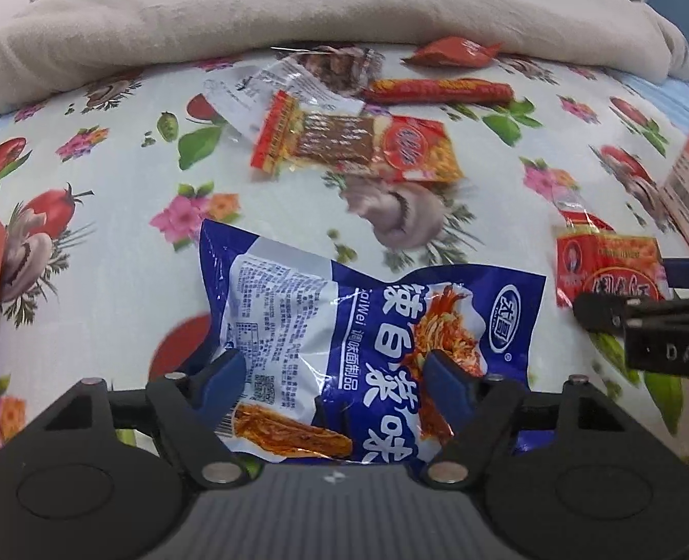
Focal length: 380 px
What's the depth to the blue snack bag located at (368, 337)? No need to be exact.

roughly 15 cm

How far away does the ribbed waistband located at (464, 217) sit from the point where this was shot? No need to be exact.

no ribbed waistband in this image

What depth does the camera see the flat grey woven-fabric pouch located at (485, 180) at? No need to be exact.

flat grey woven-fabric pouch not visible

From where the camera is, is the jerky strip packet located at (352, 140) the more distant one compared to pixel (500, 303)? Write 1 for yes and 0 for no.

1

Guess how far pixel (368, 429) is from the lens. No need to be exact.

roughly 13 cm

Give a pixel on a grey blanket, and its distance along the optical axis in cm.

(311, 4), 33 cm

